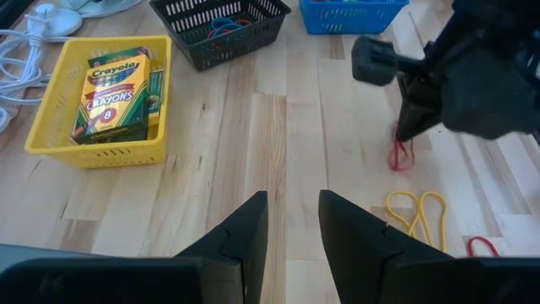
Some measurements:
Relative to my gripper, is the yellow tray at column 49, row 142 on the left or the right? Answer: left
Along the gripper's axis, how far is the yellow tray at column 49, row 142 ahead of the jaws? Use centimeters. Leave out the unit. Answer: 14.2
